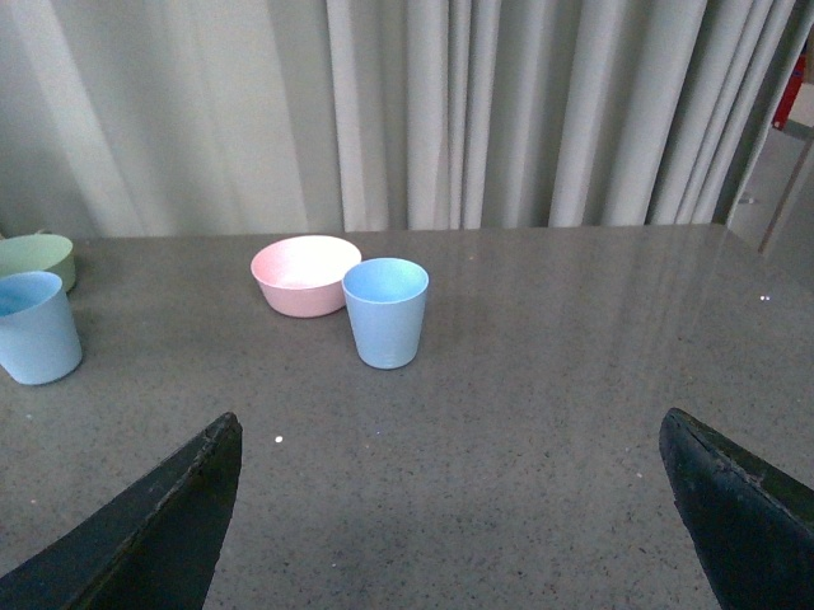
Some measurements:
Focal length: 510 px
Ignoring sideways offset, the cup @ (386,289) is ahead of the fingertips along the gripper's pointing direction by 0.36 metres.
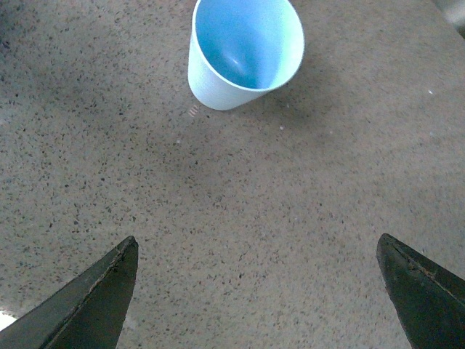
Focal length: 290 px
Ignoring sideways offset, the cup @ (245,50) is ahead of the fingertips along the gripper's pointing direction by 0.19 metres.
